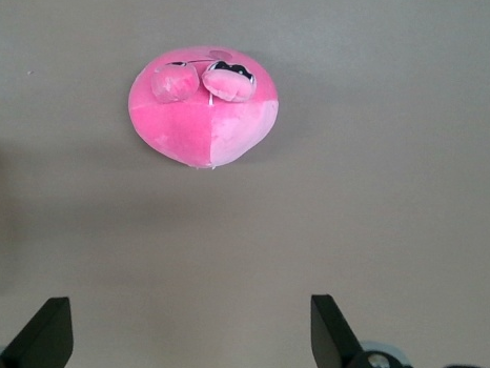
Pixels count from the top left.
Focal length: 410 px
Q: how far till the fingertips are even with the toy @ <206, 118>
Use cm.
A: Something like 30.8 cm.
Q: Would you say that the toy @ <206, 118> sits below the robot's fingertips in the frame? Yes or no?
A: No.
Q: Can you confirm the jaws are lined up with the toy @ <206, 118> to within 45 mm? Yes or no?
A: No.
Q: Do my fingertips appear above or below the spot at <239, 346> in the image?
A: In the image, the fingertips are above the spot at <239, 346>.
